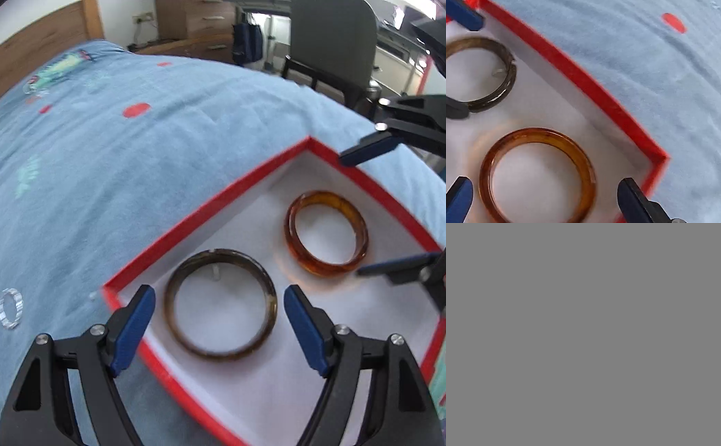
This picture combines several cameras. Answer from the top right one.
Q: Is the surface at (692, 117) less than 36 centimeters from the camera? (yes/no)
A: yes
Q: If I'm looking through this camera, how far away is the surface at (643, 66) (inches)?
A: 8.7 inches
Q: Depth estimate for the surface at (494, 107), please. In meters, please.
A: 0.150 meters
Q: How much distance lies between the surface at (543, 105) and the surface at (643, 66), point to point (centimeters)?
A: 12.0 centimeters
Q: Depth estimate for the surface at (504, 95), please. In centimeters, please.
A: 15.0 centimeters
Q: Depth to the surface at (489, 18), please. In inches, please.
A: 6.4 inches
